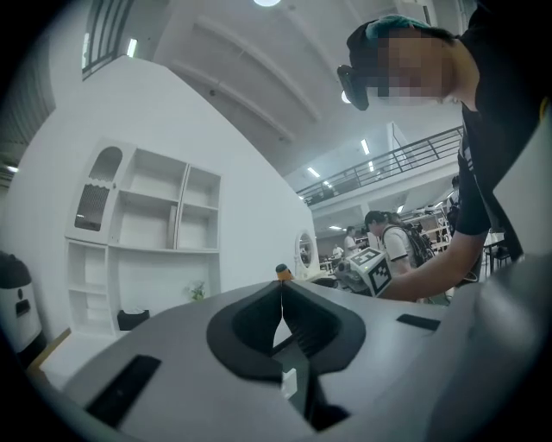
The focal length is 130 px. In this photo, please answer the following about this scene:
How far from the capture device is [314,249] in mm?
2331

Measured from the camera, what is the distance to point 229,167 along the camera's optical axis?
142.2 cm

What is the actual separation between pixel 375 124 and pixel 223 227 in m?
5.871

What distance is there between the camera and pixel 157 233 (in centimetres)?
73.8

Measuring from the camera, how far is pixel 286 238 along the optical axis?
6.138ft

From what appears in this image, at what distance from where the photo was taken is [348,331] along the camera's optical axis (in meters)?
0.039

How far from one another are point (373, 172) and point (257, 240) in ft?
15.390

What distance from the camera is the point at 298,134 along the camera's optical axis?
4.470 m

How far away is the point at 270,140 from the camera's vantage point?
186.93 inches

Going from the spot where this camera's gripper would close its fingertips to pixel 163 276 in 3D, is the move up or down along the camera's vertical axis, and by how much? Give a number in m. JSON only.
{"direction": "down", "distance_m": 0.353}

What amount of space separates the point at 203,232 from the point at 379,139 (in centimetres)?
603.1

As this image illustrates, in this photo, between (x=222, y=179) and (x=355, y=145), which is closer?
(x=222, y=179)

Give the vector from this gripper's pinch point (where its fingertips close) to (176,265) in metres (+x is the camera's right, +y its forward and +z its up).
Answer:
(-0.751, 0.681, -0.289)

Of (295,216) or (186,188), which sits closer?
(186,188)

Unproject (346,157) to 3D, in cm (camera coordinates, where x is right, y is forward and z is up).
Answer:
(256.3, 424.1, 228.5)

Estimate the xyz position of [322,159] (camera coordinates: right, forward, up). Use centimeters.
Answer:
(171.1, 455.8, 227.9)

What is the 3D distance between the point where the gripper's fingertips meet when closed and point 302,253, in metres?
2.009

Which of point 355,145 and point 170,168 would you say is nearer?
point 170,168

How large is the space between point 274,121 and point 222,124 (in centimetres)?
354.9

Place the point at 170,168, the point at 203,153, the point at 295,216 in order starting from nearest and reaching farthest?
the point at 170,168
the point at 203,153
the point at 295,216

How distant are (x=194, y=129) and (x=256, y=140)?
373.4 centimetres

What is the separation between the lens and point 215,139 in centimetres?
134.6

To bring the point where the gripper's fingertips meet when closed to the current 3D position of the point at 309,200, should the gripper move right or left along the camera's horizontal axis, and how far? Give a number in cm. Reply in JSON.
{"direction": "right", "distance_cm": 122.9}

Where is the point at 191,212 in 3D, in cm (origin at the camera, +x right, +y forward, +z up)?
(-66.9, 91.7, 4.9)

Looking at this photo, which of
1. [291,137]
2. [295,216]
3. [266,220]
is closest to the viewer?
[266,220]

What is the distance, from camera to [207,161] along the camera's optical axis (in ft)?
3.923

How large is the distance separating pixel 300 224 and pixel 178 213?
6.234 feet
